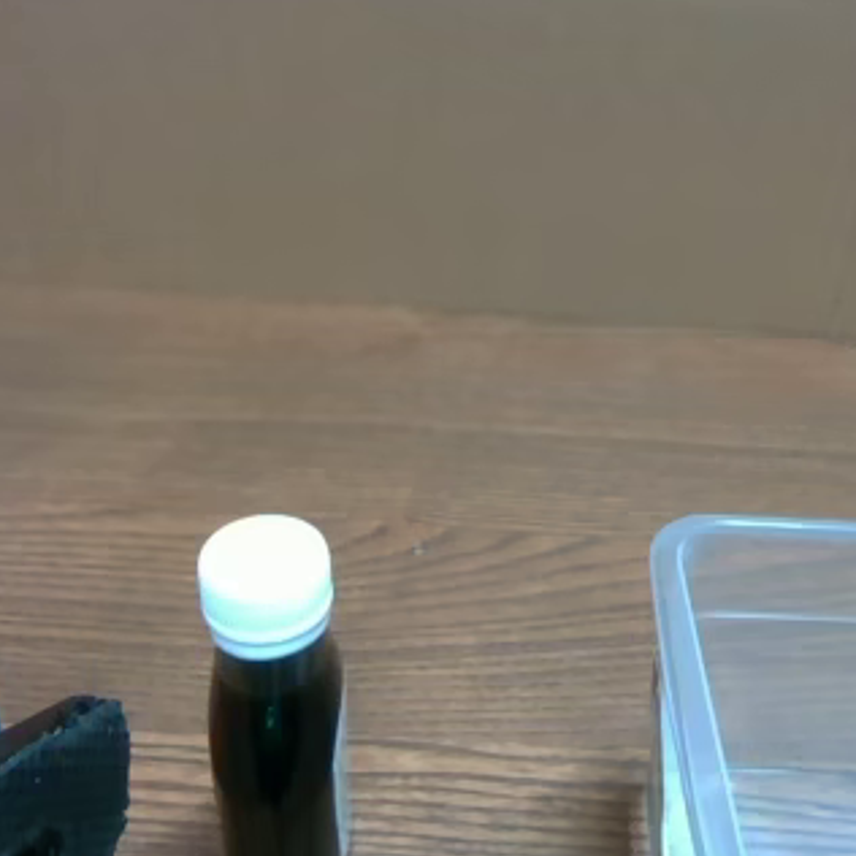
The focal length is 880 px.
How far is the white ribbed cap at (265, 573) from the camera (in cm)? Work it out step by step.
Real size ≈ 3.4 cm
Edges: (265, 516), (265, 659)
Size in the image = 659 − 516 = 143 px
Distance = focal length × real size / size in the image = 880 × 3.4 / 143 = 20.9 cm
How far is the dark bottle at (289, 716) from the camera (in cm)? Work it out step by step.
Real size ≈ 3.0 cm
Edges: (209, 722), (341, 713)
Size in the image = √((341 − 209)² + (722 − 713)²) = 132 px
Distance = focal length × real size / size in the image = 880 × 3.0 / 132 = 20.0 cm
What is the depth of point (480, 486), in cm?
43.3
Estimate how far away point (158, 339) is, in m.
0.538
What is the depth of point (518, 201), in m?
0.575
